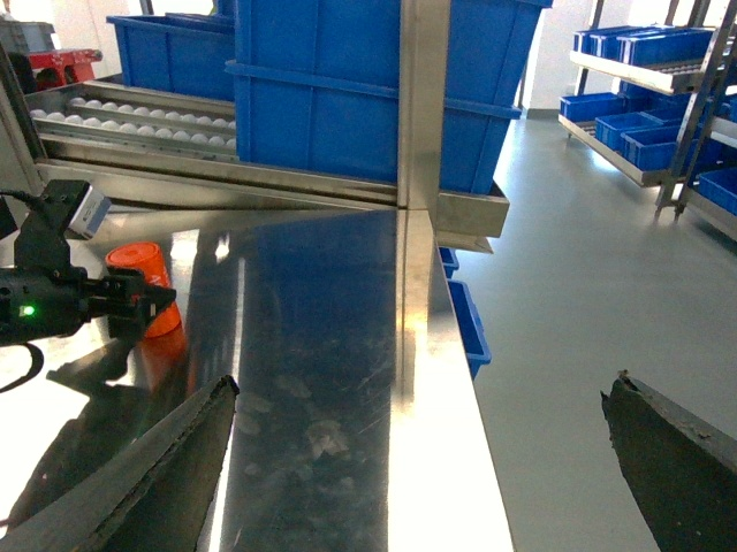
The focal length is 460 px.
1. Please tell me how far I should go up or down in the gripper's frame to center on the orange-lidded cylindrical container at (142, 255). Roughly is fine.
0.12 m down
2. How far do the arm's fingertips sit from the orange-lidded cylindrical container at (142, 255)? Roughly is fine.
0.39 m
